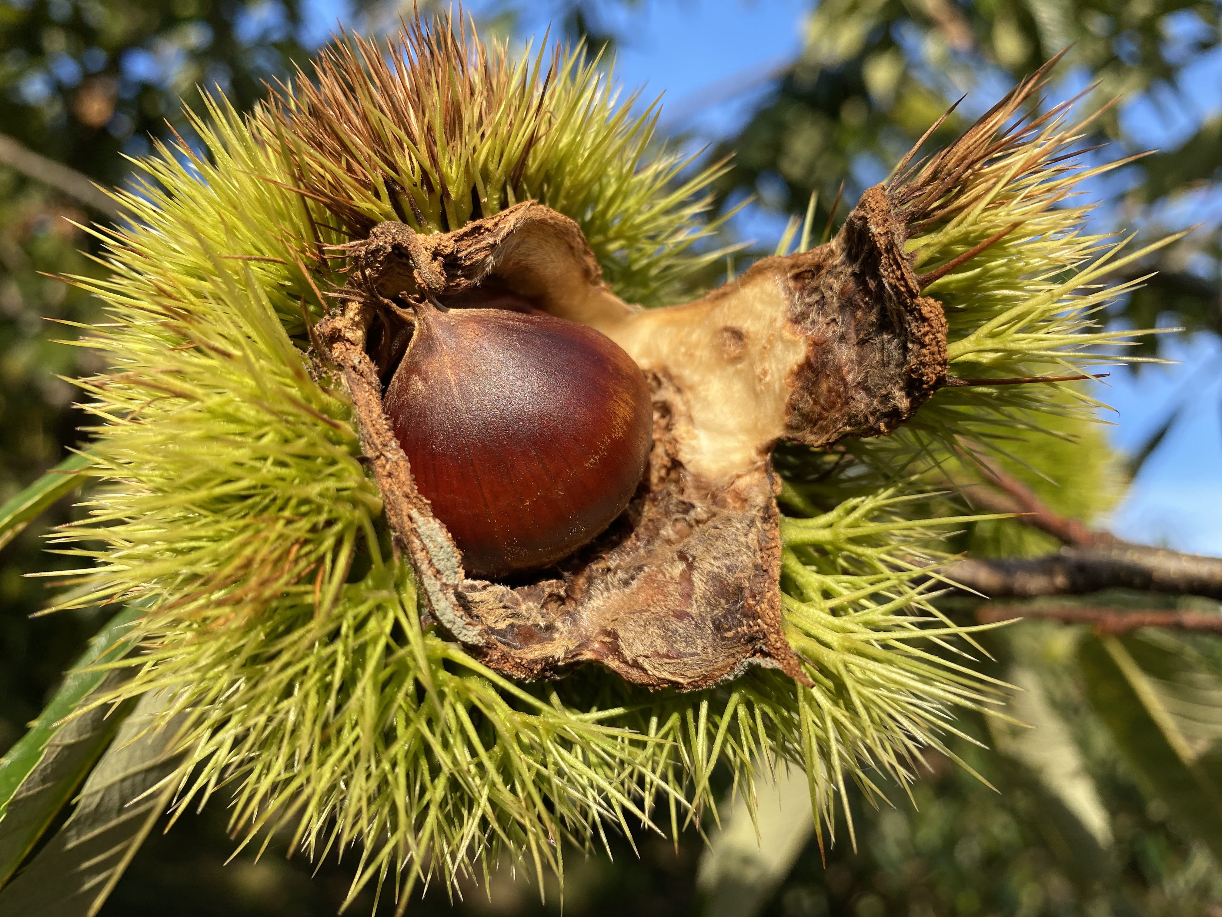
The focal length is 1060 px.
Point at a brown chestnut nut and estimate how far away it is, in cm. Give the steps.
Location: (518, 432)
Edges: (428, 304), (592, 537)
Apparent span = √((592 − 428)² + (537 − 304)²) = 285 px
Actual span ≈ 2.8 cm
Distance = focal length × actual span / apparent span = 1060 × 2.8 / 285 = 10.4 cm
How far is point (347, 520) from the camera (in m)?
0.096
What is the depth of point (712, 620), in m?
0.108
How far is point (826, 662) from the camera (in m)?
0.101
